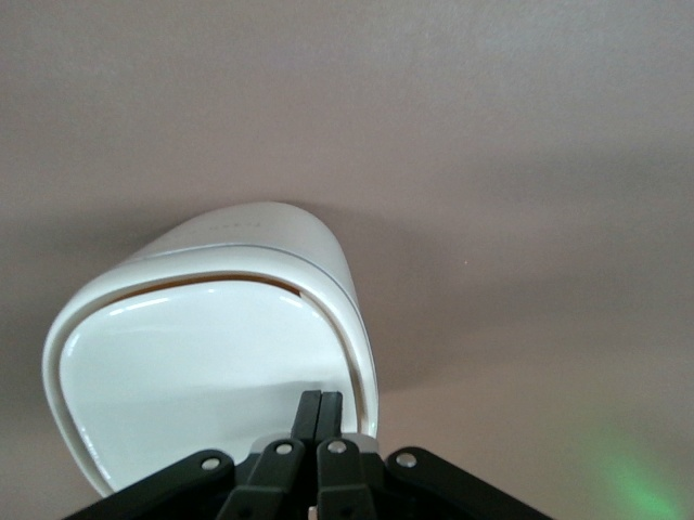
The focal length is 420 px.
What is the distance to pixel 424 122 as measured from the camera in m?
0.261

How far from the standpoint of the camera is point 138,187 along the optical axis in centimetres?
26.1

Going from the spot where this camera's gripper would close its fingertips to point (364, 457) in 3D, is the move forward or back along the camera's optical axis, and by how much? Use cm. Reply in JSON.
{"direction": "back", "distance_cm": 4.9}

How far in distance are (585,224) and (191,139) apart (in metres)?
0.268

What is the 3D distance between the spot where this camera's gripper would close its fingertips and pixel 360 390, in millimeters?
15

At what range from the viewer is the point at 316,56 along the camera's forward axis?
0.244 m

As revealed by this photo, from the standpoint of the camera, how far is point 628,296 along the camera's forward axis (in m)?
0.311

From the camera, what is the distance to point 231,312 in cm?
14.2

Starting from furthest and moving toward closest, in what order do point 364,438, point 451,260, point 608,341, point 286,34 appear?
point 608,341 → point 451,260 → point 286,34 → point 364,438

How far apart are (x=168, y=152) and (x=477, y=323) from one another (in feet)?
0.792

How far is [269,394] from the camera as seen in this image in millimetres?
156

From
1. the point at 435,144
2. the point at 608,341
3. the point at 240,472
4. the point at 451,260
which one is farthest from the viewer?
the point at 608,341

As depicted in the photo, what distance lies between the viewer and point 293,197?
270mm

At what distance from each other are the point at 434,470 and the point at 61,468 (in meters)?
0.357

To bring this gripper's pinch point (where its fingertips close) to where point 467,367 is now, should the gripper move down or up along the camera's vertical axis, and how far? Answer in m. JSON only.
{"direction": "down", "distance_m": 0.029}

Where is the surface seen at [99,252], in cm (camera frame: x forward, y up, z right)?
(27.3, 0.5, -16.6)

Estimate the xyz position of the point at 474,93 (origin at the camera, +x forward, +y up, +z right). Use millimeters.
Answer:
(257, 104, 76)

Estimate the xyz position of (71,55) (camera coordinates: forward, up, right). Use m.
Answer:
(0.235, 0.117, -0.160)

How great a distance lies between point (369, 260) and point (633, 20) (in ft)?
0.714

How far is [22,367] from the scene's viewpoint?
0.970 ft

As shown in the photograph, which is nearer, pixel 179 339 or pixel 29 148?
pixel 179 339

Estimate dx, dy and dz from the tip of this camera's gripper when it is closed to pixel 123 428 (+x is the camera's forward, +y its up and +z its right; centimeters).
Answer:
(0.2, -1.1, -7.7)

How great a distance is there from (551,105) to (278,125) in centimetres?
17.2

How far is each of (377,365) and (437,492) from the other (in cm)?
22.6

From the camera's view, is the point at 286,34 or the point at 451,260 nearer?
the point at 286,34

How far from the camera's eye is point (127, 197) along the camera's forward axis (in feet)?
0.861
